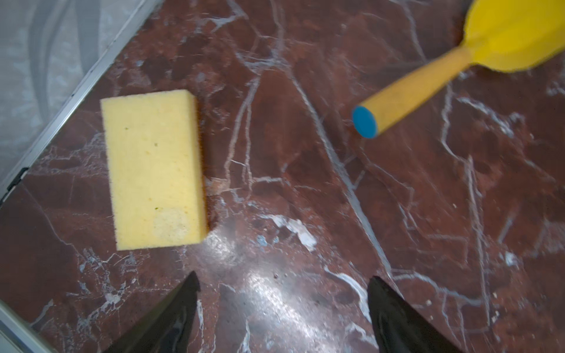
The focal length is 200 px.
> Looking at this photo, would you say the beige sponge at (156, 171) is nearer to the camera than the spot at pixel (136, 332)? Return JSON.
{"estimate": false}
